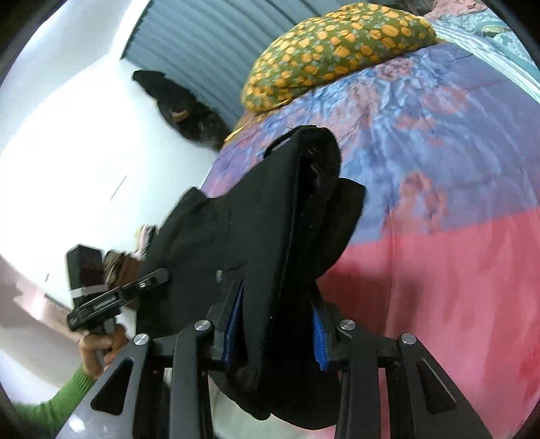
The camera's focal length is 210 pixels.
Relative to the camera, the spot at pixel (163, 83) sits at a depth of 1.65 metres.
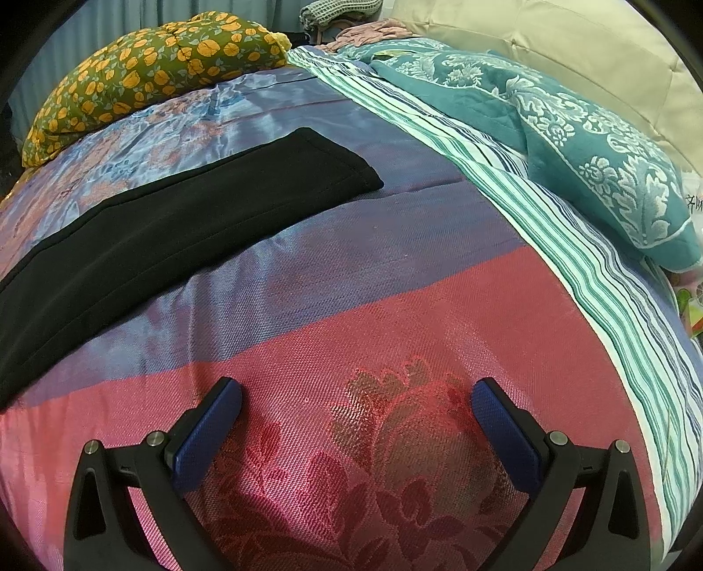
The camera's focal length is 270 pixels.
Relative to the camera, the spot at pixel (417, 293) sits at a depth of 0.12 metres.
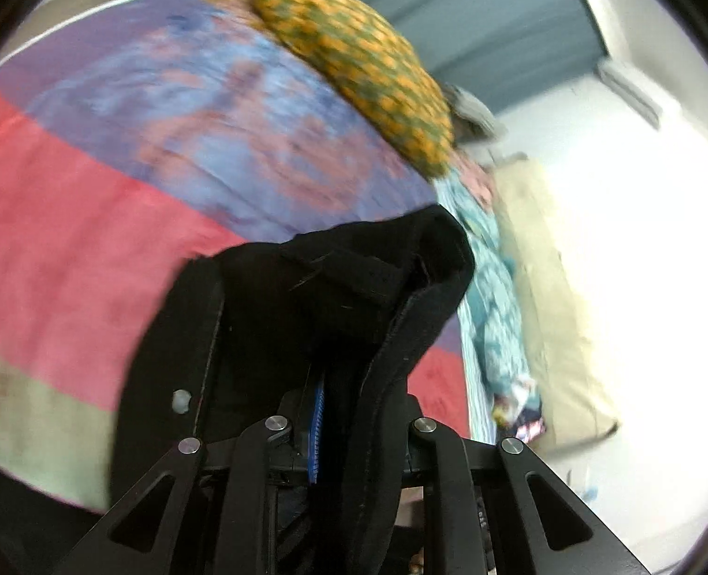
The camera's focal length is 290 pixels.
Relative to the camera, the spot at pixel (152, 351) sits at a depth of 0.20 metres.
